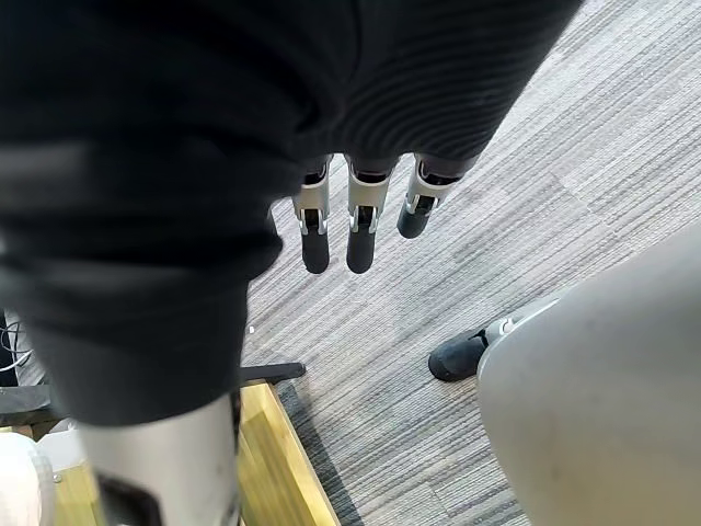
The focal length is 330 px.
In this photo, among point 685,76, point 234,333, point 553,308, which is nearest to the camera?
point 234,333

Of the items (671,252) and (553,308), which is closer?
(671,252)

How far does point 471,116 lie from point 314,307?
57.1cm

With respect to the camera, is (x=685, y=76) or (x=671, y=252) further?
(x=685, y=76)

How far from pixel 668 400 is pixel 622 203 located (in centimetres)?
49.7

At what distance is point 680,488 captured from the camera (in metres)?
0.091

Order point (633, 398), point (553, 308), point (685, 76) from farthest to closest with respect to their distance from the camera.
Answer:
point (685, 76) > point (553, 308) > point (633, 398)

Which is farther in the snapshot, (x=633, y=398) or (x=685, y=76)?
(x=685, y=76)

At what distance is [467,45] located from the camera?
58 mm

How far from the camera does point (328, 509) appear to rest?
48.4 cm

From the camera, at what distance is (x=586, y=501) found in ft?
0.369

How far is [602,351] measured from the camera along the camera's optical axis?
0.374 ft

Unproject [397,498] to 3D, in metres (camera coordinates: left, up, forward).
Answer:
(-0.089, -0.356, 0.528)

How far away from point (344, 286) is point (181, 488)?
549mm

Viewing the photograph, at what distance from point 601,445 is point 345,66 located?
137 mm

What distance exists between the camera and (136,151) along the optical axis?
0.041 m

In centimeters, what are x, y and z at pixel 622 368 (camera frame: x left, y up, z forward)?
(-9.3, -3.1, 10.8)

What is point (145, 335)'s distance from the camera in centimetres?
5.3

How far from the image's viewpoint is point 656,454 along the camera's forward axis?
0.097 metres

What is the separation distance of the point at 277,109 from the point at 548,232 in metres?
0.554

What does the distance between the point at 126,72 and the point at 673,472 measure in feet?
0.514

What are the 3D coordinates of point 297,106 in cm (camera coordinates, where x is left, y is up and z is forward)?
(0.7, 2.7, 5.2)

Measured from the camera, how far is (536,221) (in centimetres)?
50.6
